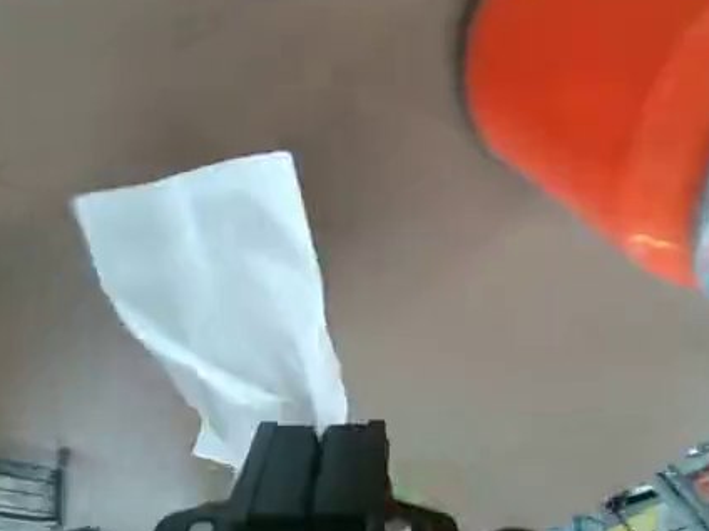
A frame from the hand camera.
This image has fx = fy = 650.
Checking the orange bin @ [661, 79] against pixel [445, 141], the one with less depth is the orange bin @ [661, 79].
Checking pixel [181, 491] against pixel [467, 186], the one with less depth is pixel [467, 186].
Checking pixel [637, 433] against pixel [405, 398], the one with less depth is pixel [405, 398].
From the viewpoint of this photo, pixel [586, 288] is 57.1 cm away.
